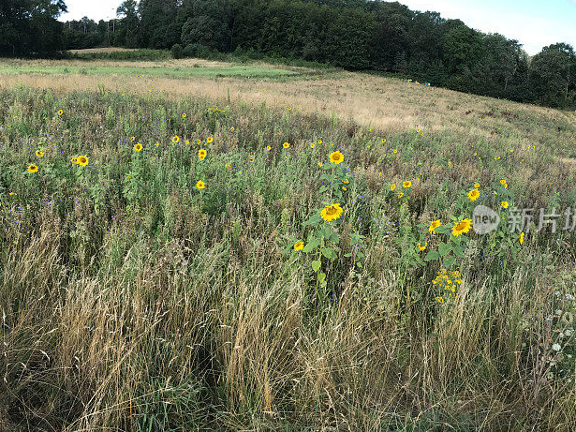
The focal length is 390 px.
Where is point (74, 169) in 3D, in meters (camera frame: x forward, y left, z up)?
(4.40, 2.34, 0.51)

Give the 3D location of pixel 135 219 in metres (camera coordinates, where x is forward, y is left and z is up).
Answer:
(3.36, 1.29, -0.03)

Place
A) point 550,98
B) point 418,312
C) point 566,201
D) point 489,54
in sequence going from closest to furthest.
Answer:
point 418,312 → point 566,201 → point 550,98 → point 489,54

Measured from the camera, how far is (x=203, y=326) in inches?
97.8

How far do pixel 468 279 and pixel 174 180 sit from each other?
136 inches

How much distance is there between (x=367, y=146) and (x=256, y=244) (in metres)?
5.55

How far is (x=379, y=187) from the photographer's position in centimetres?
561

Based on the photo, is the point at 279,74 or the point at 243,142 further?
the point at 279,74

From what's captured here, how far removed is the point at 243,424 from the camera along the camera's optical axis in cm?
197

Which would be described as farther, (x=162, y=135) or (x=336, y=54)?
(x=336, y=54)

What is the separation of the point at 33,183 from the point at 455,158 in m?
7.99

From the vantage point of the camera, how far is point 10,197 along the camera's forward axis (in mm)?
3732

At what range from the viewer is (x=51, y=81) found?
1201 cm

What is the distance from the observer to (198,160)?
16.9 feet

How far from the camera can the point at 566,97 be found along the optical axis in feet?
177

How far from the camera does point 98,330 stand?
86.1 inches

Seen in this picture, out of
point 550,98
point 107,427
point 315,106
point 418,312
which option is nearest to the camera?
point 107,427

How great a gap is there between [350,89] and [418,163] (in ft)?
91.0

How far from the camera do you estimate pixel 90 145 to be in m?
5.81

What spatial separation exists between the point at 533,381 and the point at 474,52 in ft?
262

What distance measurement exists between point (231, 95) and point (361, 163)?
348 inches

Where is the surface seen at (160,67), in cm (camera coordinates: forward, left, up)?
(3731, 1191, 1398)

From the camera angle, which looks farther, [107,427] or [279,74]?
[279,74]
